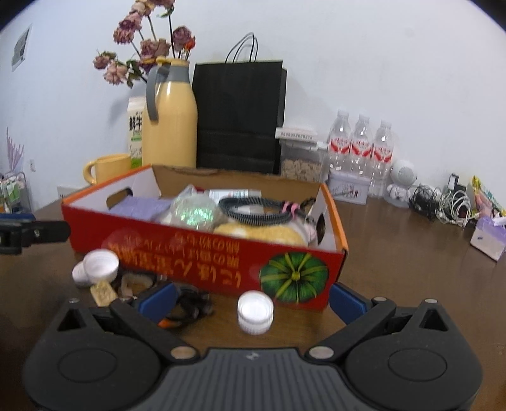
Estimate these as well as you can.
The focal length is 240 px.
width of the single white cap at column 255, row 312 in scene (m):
0.030
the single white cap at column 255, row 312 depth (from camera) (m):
0.181
